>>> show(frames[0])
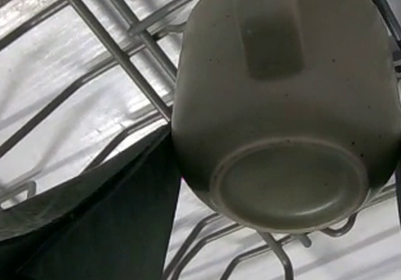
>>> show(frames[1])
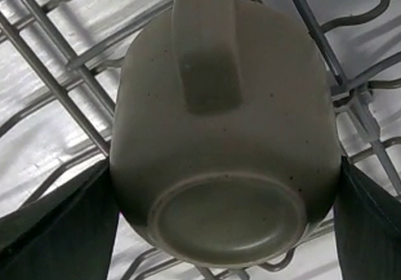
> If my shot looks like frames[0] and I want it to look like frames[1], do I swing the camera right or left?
right
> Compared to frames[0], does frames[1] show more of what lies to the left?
no
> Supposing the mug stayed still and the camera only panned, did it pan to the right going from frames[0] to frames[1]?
yes
